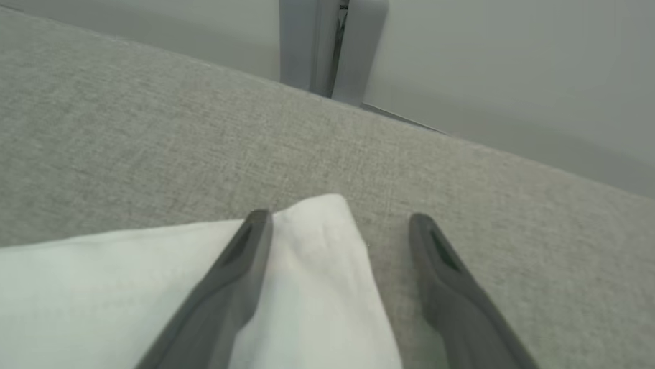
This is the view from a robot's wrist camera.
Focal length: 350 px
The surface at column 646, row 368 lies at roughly 4 inches from the camera.
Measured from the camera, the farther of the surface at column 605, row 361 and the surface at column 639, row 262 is the surface at column 639, row 262.
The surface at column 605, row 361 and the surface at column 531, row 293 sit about 1 inch from each other.
